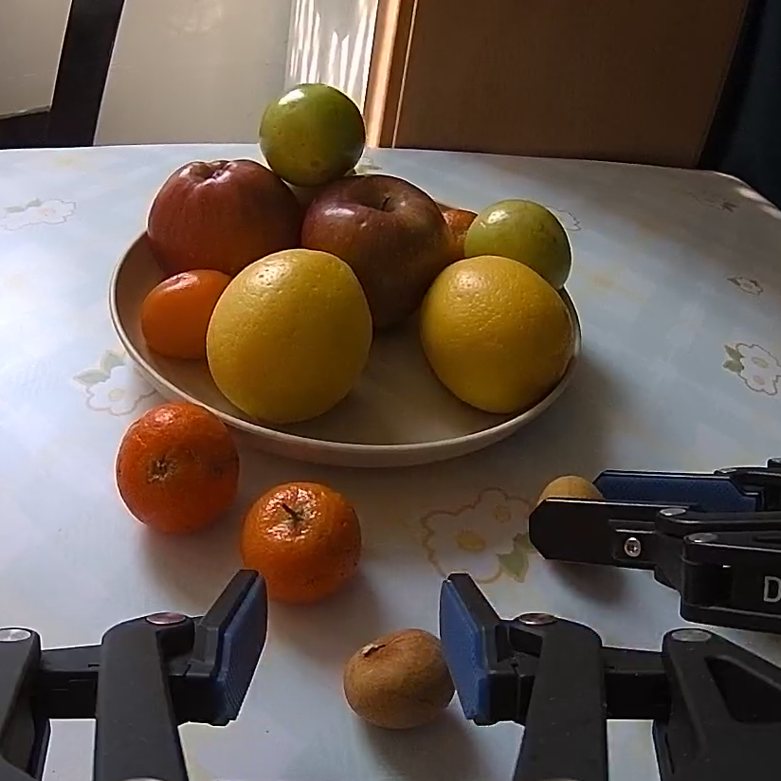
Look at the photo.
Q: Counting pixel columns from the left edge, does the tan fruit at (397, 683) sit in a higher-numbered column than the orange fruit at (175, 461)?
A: yes
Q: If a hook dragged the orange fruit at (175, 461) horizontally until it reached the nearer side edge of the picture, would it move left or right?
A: left
